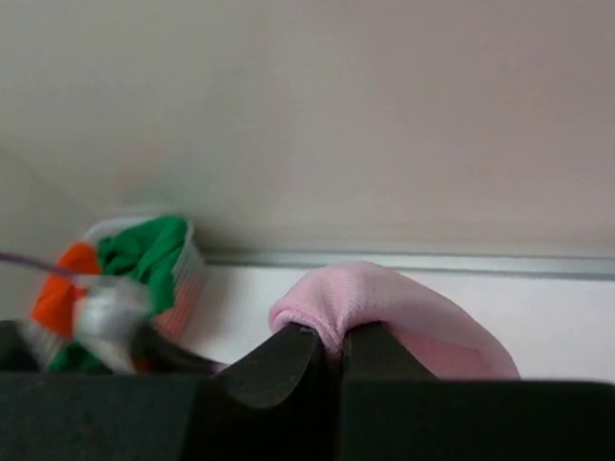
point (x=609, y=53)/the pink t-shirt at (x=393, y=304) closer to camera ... The pink t-shirt at (x=393, y=304).
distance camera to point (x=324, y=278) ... 126 millimeters.
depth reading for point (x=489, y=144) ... 504 millimeters.
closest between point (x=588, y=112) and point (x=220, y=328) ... Point (x=588, y=112).
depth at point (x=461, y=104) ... 471 millimeters.
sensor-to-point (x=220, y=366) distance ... 542 millimeters.
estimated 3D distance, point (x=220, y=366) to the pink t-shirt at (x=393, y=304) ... 455 millimeters.
